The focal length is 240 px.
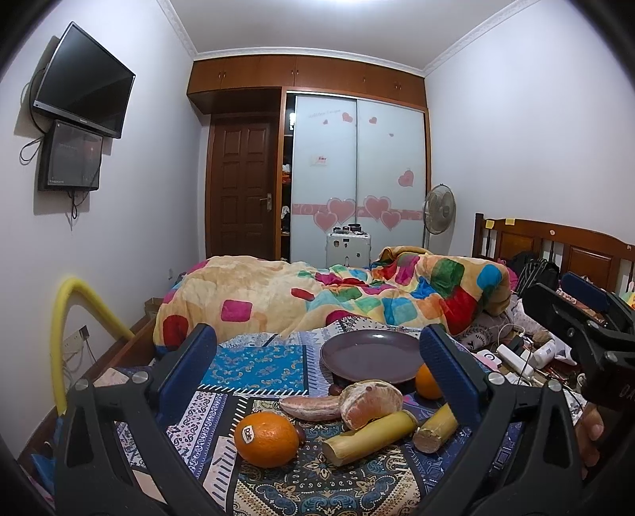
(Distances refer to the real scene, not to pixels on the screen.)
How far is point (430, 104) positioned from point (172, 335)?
286.0cm

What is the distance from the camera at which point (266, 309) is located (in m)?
0.69

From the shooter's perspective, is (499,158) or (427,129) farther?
(427,129)

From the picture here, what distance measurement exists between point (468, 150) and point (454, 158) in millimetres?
219

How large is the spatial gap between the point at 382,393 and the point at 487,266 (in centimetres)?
68.7

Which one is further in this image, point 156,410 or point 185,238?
point 185,238

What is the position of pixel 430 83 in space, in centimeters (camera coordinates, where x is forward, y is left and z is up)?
(195.0, -121.6, 186.9)

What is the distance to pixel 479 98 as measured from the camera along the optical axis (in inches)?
51.99

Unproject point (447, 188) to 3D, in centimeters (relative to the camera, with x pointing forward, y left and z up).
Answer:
(178.3, -107.9, 56.0)

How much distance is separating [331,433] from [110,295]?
1.45 m

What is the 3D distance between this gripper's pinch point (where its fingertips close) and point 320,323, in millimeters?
512

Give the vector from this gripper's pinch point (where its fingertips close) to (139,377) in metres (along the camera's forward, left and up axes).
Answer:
(-0.071, 0.061, -0.007)

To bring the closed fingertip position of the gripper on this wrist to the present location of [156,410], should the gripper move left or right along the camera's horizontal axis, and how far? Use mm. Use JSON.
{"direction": "left", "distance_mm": 53}

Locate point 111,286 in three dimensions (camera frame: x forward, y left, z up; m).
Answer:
(1.042, 1.214, -0.182)

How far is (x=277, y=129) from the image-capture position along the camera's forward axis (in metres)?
2.03

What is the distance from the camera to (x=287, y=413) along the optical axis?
0.892 feet

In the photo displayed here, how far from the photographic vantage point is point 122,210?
45.37 inches

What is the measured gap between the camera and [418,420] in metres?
0.24

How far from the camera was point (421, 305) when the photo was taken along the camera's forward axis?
74.2cm

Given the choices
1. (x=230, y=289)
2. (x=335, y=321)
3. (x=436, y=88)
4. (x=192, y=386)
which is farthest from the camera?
(x=436, y=88)

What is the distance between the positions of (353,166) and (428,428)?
7.391 ft

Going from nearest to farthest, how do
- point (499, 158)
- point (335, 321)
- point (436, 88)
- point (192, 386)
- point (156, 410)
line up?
point (156, 410), point (192, 386), point (335, 321), point (499, 158), point (436, 88)

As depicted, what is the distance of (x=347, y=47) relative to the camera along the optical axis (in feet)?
5.76

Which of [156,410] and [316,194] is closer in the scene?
[156,410]

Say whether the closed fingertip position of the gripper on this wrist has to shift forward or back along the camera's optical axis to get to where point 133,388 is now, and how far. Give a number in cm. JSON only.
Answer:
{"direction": "back", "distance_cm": 7.8}

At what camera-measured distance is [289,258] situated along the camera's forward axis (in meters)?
2.31

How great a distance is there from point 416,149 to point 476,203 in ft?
3.04
